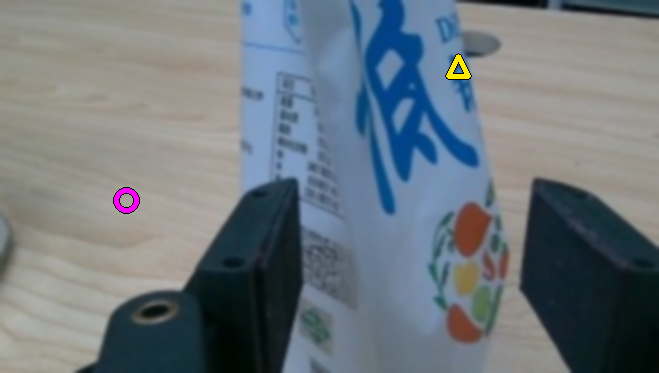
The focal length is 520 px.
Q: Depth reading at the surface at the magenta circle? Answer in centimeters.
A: 27.1
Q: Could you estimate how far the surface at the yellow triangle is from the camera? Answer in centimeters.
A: 11.6
